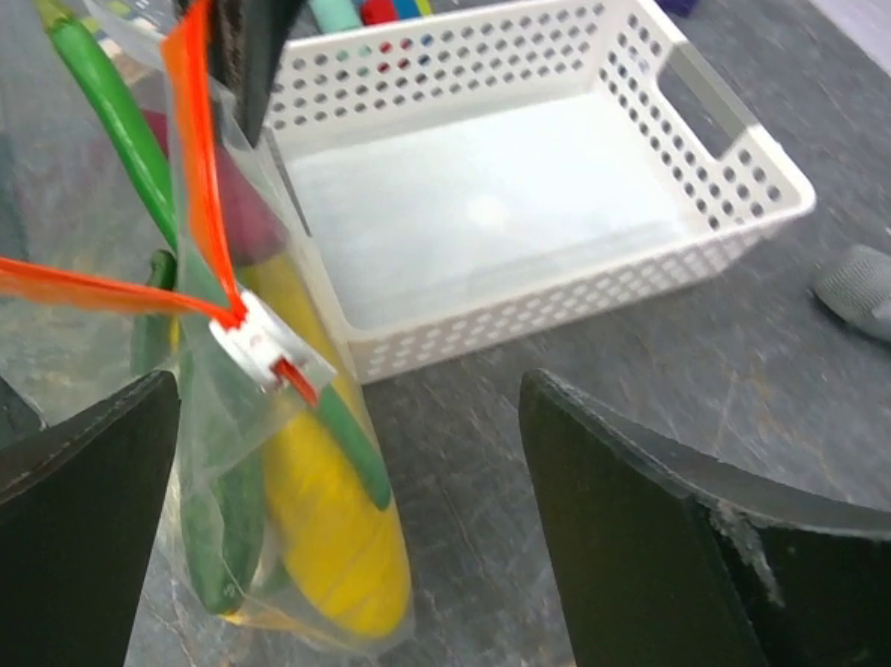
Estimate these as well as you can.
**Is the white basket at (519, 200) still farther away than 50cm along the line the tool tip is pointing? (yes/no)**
no

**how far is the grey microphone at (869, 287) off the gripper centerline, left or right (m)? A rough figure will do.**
0.32m right

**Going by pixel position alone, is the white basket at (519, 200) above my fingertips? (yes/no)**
yes

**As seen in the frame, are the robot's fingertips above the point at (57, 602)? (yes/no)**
yes

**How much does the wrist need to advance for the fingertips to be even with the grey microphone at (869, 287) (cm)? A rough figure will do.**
18cm

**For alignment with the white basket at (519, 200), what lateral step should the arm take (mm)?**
117mm right

